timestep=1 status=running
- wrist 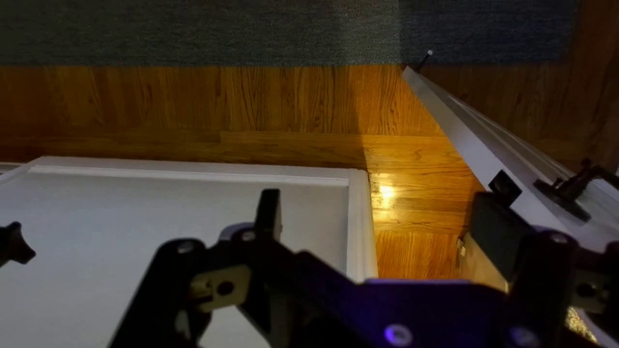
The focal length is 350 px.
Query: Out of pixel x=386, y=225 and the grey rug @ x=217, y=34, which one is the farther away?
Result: pixel x=386, y=225
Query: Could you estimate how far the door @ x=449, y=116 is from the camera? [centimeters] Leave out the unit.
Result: 64
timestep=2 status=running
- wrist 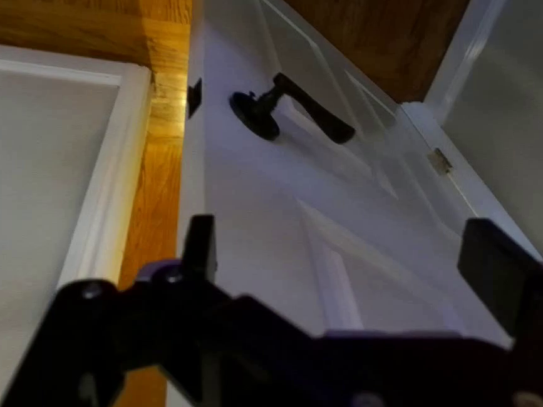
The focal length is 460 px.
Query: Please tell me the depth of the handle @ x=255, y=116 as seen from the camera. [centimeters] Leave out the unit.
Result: 47
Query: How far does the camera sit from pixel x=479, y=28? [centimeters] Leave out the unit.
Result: 133
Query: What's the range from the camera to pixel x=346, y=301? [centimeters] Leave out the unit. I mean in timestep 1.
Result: 8
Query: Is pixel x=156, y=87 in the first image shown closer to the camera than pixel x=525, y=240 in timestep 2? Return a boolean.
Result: False
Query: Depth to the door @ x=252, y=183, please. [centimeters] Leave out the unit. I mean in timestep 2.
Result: 38
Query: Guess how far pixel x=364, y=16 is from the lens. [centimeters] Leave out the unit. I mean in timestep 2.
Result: 137
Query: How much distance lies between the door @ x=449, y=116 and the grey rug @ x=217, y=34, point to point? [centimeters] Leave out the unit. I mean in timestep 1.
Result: 95
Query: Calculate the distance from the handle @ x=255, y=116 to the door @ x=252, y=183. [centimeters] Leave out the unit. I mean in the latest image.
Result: 11
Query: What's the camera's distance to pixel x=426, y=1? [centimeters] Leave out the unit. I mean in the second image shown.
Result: 137
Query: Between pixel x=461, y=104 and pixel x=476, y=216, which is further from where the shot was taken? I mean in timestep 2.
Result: pixel x=461, y=104
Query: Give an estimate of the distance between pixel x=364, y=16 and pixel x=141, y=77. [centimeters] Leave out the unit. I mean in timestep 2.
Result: 68
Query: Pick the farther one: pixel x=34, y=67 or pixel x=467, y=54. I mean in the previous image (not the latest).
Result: pixel x=34, y=67
